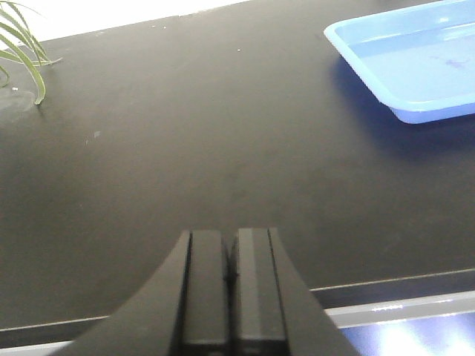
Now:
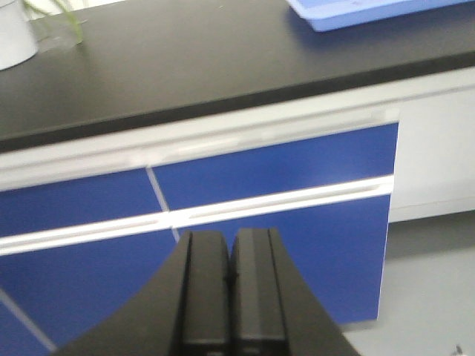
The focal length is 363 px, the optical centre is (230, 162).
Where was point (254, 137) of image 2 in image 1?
hidden
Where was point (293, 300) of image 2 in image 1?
on the gripper
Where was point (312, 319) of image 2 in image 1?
on the gripper
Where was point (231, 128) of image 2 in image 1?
hidden
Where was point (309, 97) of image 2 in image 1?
[420, 298]
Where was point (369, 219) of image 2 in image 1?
out of view
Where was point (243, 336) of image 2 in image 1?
on the gripper
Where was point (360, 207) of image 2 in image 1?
out of view
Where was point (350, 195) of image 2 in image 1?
out of view
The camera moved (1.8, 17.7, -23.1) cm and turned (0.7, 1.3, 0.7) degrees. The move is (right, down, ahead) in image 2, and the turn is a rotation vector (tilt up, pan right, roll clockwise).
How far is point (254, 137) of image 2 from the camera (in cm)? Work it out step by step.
In image 1: hidden, so can't triangulate
Depth by eye ~ 53.8 cm
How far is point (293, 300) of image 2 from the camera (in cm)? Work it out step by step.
In image 1: it moves with the camera, so can't triangulate
Depth by eye ~ 8.2 cm
